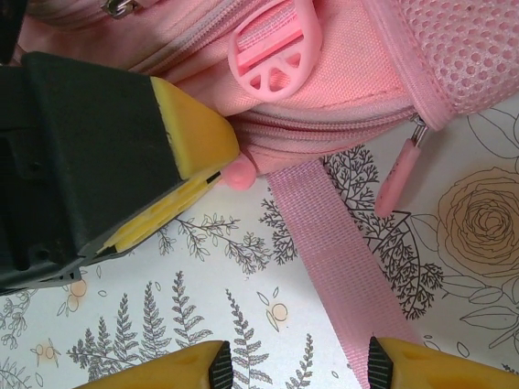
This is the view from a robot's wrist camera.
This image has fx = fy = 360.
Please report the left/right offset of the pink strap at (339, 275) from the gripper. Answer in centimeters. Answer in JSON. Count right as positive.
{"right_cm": 1.7}
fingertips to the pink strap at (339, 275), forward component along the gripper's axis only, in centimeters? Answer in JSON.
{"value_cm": 5.0}
